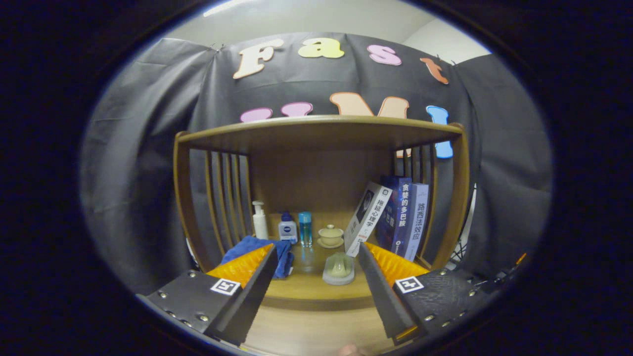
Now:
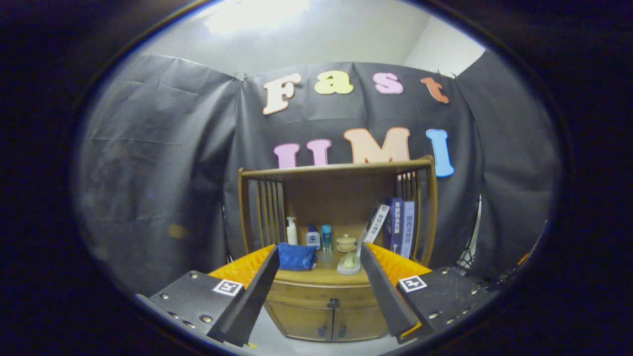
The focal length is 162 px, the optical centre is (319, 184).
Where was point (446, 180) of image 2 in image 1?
[447, 162]
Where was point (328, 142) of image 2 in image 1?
[309, 106]
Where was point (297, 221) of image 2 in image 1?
[267, 207]
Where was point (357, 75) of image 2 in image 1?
[349, 43]
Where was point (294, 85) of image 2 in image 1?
[275, 49]
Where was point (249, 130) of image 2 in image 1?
[215, 97]
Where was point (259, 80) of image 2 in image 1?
[236, 48]
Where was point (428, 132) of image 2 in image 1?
[428, 108]
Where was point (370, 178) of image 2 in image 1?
[362, 153]
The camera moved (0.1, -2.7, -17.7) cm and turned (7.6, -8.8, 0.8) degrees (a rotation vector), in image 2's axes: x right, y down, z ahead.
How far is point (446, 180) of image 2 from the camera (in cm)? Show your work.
Same point in image 1: (447, 162)
Lens distortion: too large to triangulate
Depth ≈ 68.5 cm
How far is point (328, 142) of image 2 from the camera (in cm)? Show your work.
Same point in image 1: (309, 106)
Lens distortion: too large to triangulate
Depth ≈ 78.8 cm
